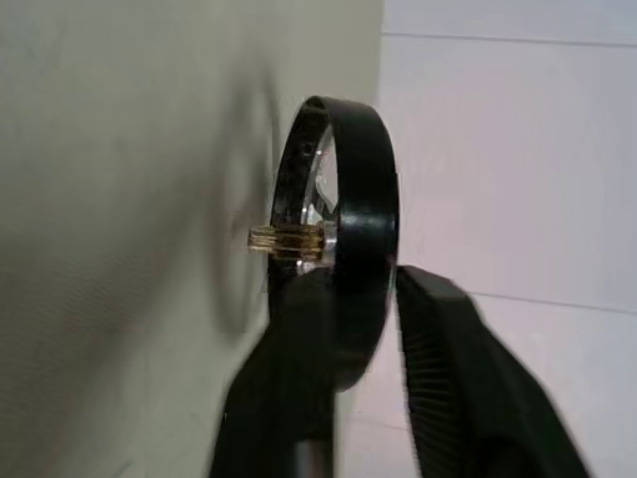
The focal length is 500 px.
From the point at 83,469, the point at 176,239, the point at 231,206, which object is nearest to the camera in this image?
the point at 83,469

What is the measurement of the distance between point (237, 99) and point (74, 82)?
2.88 inches

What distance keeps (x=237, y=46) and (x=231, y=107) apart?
0.057ft

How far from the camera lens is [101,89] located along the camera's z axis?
0.081 metres

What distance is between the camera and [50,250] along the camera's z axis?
0.074 metres

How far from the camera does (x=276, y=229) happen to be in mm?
143

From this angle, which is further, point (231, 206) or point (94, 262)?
point (231, 206)

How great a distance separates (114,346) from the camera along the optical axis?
0.096m

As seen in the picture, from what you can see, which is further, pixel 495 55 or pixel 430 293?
pixel 495 55

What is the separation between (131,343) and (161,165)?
0.039 meters

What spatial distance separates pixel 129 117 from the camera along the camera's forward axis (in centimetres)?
9.0

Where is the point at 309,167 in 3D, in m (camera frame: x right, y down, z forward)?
(-0.003, -0.023, 0.161)

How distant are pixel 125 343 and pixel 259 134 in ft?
0.307

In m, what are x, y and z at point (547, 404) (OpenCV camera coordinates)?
(0.031, 0.022, 0.066)

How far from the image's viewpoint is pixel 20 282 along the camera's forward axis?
68 millimetres

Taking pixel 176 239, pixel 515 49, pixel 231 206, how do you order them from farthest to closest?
1. pixel 515 49
2. pixel 231 206
3. pixel 176 239

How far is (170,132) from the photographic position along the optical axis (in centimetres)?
10.6

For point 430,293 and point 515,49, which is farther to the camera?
point 515,49

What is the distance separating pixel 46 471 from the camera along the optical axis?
79 mm

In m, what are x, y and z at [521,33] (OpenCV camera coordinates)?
(0.217, -0.221, 0.525)

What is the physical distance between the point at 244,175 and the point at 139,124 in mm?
68

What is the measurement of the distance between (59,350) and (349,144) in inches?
2.89

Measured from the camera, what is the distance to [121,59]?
0.281 ft
